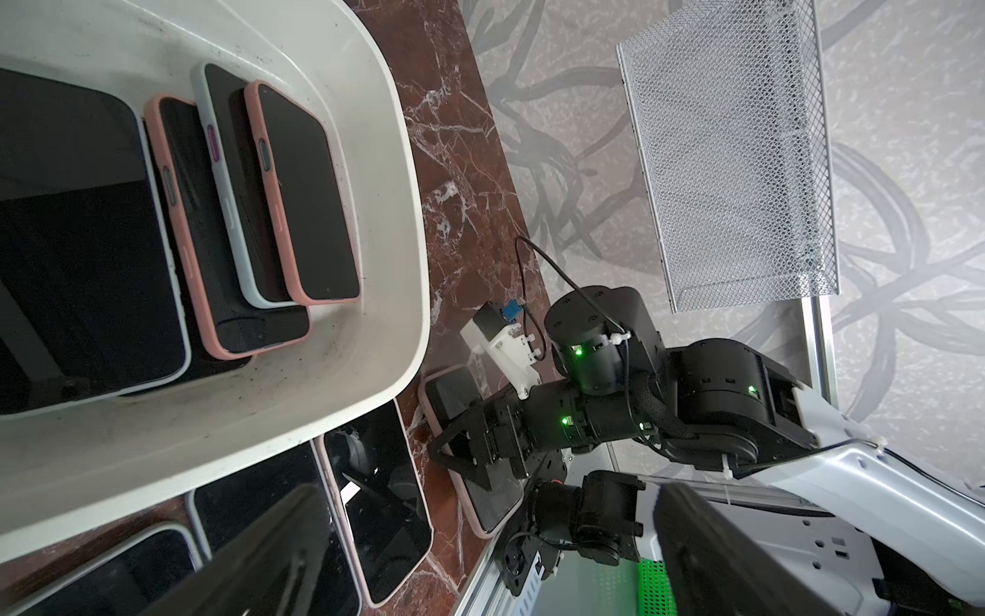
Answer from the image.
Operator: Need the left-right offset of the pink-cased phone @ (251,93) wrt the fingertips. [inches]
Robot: Left by 6.3 inches
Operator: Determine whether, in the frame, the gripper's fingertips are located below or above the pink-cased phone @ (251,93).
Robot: Below
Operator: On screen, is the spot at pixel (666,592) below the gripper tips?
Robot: Yes
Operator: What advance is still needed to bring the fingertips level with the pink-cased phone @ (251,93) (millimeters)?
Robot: About 202 millimeters
